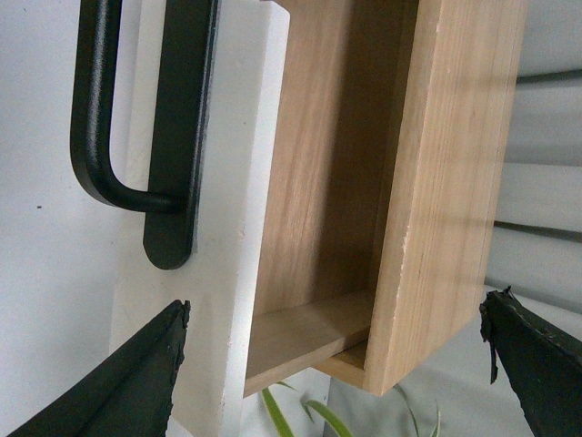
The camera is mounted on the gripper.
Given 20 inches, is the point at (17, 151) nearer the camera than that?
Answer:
yes
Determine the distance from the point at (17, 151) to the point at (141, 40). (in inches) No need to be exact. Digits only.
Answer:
5
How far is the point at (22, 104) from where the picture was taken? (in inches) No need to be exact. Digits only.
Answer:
9
